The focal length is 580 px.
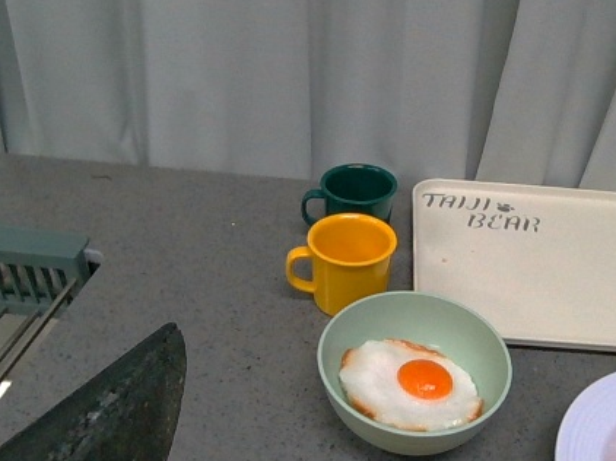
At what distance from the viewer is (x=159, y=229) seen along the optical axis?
656 millimetres

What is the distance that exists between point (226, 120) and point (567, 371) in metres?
0.476

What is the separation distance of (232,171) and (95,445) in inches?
27.64

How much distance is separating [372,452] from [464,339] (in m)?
0.111

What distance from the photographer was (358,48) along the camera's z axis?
2.124ft

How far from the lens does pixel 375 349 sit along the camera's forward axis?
44.8cm

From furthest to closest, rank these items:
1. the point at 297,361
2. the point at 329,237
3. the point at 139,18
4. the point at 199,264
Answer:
the point at 139,18 → the point at 199,264 → the point at 329,237 → the point at 297,361

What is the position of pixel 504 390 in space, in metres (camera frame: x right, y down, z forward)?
(0.130, 0.106, 0.372)

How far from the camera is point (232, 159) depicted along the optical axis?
75.3 centimetres

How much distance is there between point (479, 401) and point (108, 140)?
0.570 metres

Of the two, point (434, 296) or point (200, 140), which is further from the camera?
point (200, 140)

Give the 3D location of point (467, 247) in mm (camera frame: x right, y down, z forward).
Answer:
(171, 18, 610)

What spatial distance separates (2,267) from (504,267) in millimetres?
525

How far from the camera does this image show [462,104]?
650 mm

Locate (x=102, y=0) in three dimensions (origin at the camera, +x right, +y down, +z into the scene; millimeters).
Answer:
(-226, -256, 675)

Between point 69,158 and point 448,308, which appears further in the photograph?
point 69,158

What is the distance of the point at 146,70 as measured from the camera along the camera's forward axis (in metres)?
0.710

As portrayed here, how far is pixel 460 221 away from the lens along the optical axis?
651 millimetres

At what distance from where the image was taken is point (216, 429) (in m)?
0.421

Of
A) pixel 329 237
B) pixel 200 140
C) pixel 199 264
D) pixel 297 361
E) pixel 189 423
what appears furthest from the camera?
pixel 200 140

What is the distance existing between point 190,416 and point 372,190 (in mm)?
296

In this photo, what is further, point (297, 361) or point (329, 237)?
point (329, 237)

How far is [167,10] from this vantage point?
0.660 m
